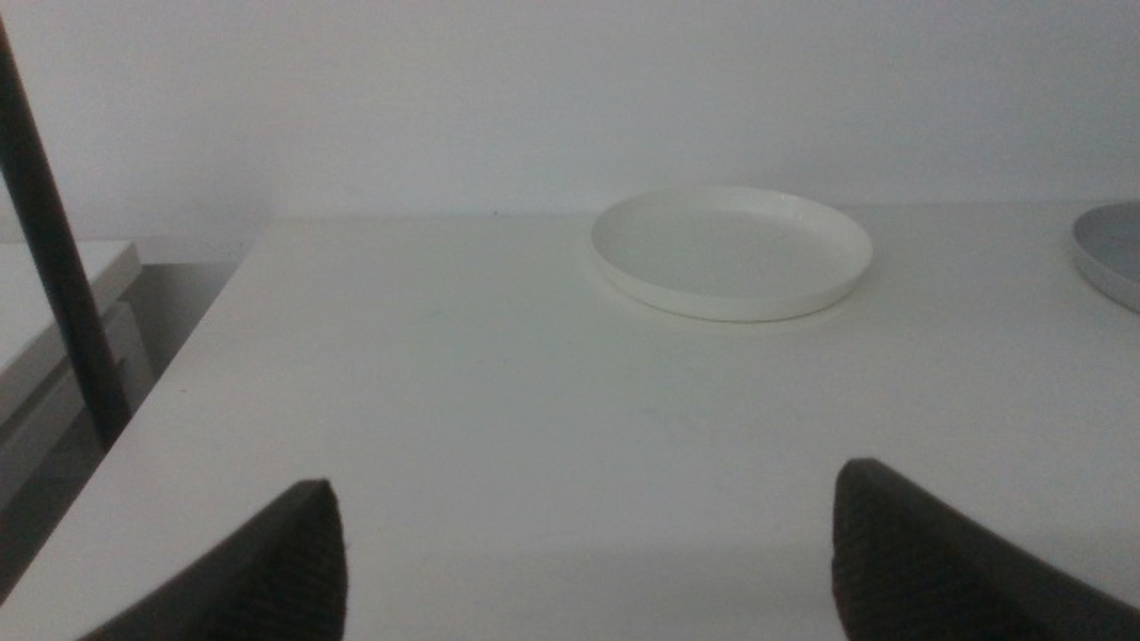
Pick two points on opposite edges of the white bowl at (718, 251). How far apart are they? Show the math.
Real size ≈ 18.0 cm
Edges: (597, 254), (871, 254)
Size in the image = 871 - 597 = 274 px
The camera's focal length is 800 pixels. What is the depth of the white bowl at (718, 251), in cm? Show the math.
Depth = focal length * real size / size in the image = 800 * 18.0 / 274 = 52.6 cm
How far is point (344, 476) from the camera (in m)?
0.371
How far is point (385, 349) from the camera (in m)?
0.467
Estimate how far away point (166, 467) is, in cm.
38.0
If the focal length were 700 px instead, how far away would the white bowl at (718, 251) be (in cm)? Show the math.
Depth = focal length * real size / size in the image = 700 * 18.0 / 274 = 46.0 cm
